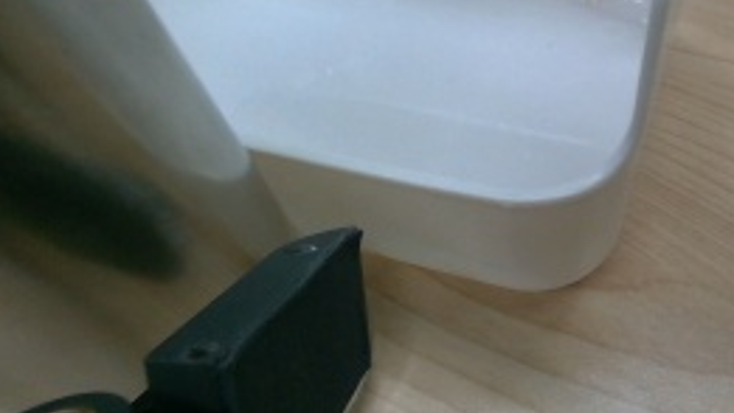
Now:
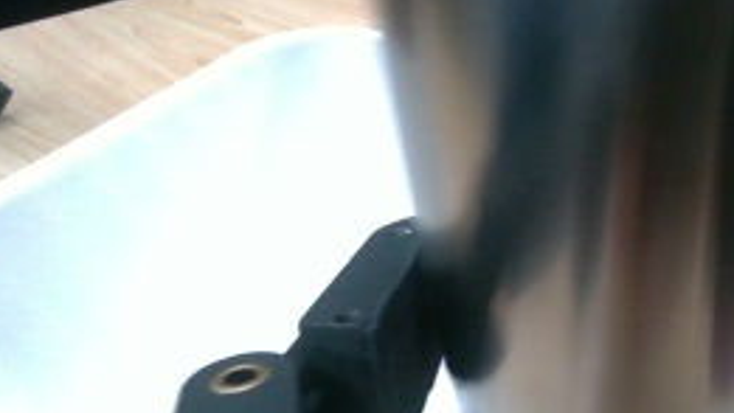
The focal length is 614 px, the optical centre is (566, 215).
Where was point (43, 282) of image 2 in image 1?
out of view
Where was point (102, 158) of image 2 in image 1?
out of view
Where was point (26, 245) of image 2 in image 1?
out of view
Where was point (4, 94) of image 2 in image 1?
out of view
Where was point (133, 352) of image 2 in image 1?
out of view
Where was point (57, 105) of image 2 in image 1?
out of view
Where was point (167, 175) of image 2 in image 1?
out of view
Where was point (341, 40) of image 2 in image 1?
out of view
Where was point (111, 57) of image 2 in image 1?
out of view
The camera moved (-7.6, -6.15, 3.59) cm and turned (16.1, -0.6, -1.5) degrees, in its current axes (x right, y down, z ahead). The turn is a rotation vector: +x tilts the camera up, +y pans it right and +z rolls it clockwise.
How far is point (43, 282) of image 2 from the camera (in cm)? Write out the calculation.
Same point in image 1: out of view, so can't triangulate
Depth by eye: about 13.6 cm
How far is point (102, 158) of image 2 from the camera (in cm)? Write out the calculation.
Same point in image 1: out of view, so can't triangulate
Depth by eye: about 14.7 cm
